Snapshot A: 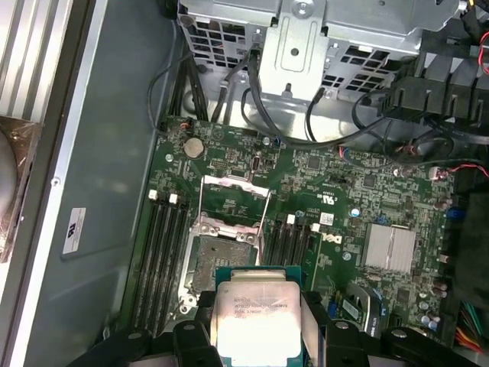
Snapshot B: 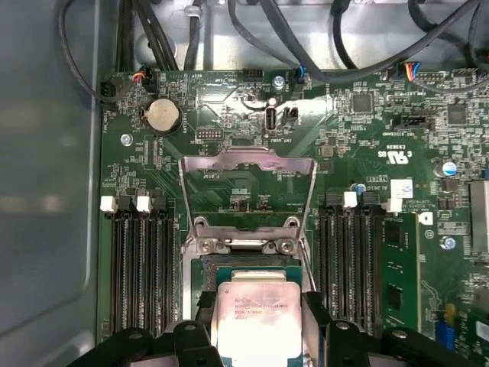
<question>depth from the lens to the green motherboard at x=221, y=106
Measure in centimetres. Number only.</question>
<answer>18.8</answer>
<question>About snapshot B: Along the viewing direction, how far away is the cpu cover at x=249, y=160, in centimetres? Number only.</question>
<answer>18.5</answer>
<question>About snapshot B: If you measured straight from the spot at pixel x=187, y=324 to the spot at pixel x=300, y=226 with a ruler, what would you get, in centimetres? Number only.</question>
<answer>9.3</answer>
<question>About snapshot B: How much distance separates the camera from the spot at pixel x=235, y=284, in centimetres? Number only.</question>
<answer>15.7</answer>
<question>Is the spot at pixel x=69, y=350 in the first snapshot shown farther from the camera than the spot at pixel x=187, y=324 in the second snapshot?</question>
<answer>yep</answer>
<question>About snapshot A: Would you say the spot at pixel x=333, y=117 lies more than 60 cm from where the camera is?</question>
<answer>nope</answer>
